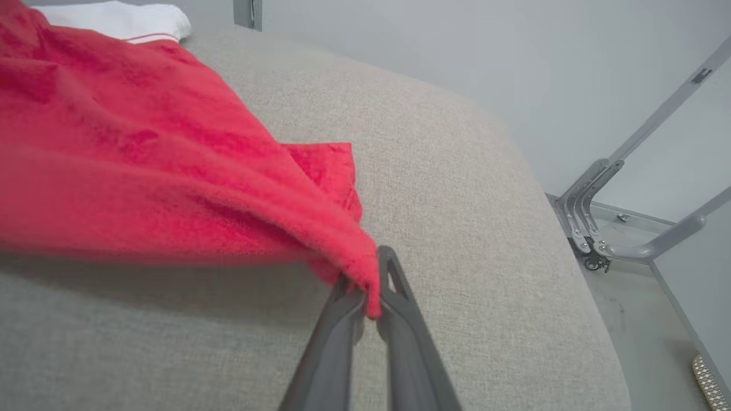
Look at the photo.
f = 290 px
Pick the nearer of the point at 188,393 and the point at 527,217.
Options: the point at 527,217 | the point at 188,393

the point at 188,393

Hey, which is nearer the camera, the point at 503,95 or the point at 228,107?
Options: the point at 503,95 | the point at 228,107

the point at 228,107

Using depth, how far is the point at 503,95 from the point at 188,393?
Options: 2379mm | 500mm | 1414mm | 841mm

841mm

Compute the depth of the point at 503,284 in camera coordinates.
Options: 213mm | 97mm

213mm

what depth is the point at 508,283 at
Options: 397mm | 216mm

216mm

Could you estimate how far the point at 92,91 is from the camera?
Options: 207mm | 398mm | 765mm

207mm

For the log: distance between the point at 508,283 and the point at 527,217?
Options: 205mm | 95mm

95mm

